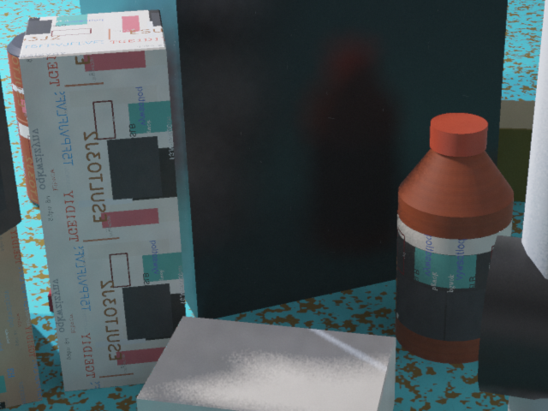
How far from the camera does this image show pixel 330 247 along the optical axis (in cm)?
66.7

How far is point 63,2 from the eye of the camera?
1314mm

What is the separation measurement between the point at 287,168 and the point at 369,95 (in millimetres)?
64

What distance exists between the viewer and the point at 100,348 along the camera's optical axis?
1.923ft

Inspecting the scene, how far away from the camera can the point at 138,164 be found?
543 mm

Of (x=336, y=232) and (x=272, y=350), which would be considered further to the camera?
(x=336, y=232)

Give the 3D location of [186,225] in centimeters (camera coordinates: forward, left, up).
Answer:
(64.0, 5.1, -1.2)

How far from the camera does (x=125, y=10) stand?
69.6 cm

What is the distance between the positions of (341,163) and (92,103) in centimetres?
17.6

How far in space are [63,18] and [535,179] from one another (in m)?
0.275

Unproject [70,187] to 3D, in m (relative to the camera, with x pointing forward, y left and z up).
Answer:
(0.544, 0.101, 0.009)

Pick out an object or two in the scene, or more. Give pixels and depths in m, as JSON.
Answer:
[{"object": "box", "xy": [105, 190], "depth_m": 0.547}]

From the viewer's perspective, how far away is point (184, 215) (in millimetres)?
640

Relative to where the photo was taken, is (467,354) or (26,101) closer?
(26,101)

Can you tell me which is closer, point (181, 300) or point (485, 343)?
point (485, 343)

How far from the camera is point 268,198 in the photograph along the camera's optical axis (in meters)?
0.638

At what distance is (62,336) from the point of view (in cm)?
58.0

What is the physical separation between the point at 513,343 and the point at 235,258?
26.3 centimetres
